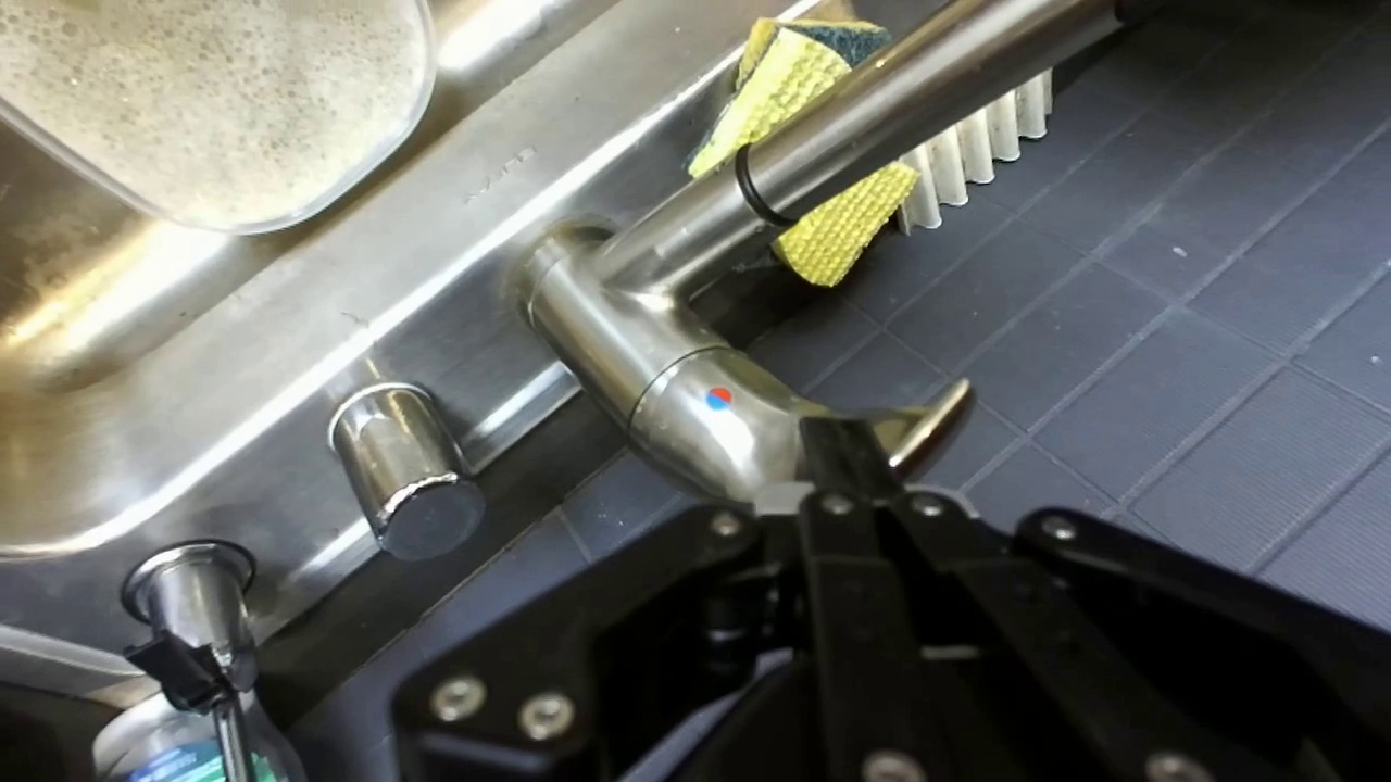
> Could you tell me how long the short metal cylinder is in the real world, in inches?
3.1
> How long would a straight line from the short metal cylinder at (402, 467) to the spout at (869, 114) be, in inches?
8.2
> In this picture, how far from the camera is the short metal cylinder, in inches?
11.9
